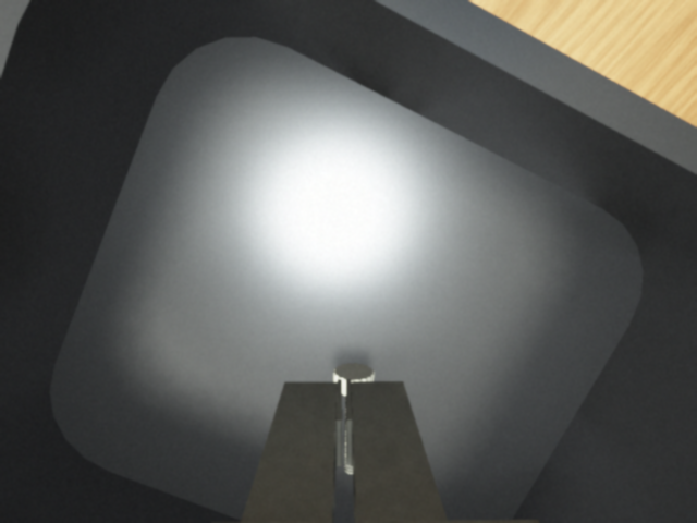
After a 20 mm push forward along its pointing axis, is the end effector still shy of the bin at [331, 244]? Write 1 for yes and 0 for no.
1

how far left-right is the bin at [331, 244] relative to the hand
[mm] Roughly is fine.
4 mm to the left.

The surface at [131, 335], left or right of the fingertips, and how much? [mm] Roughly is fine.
77 mm to the left.

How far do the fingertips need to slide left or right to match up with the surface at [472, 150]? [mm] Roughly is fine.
44 mm to the right.

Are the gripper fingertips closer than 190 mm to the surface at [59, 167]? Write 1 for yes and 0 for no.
1

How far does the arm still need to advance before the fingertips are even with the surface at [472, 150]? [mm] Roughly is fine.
45 mm.

